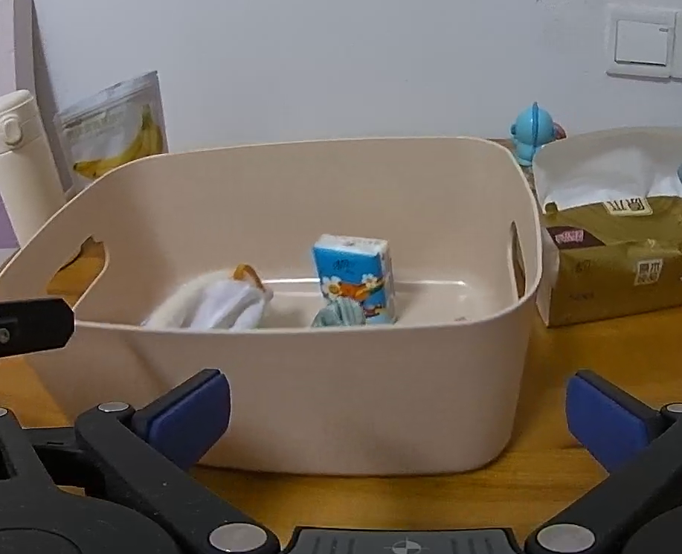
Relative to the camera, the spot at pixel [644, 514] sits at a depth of 0.06 m.
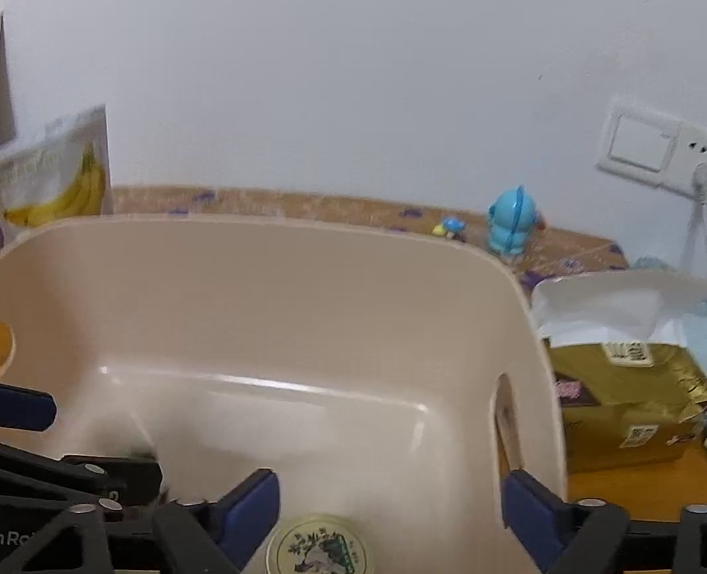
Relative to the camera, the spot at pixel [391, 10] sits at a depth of 0.46 m.
